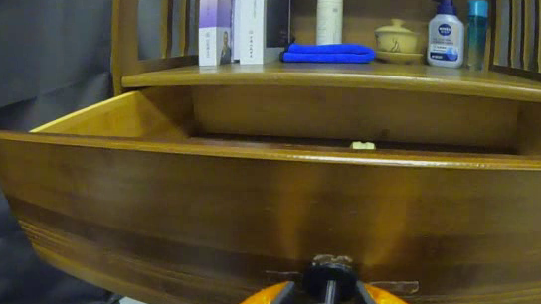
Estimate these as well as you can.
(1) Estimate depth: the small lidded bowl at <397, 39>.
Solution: 448mm
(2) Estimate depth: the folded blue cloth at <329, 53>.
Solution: 447mm
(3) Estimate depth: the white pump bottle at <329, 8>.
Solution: 476mm
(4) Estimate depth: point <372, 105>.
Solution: 404mm
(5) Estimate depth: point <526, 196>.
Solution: 96mm
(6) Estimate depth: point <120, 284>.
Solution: 178mm
